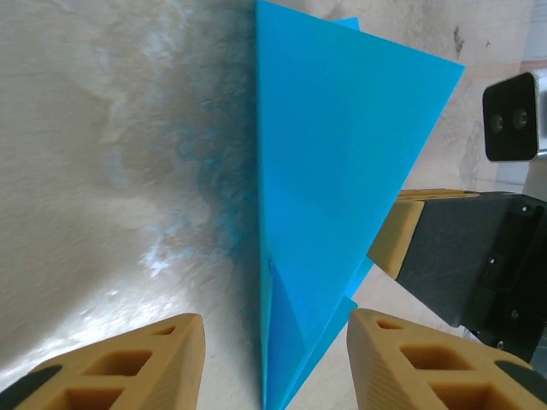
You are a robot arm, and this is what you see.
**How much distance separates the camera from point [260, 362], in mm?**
Point [260, 362] sits about 167 millimetres away.

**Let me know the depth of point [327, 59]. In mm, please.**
The camera is 105 millimetres from point [327, 59].

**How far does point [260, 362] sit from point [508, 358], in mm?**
Estimated: 126 millimetres.

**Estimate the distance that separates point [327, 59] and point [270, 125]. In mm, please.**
It's about 28 millimetres.

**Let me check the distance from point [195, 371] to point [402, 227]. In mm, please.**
Estimated: 99 millimetres.

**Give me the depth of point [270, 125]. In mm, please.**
Estimated at 114 millimetres.

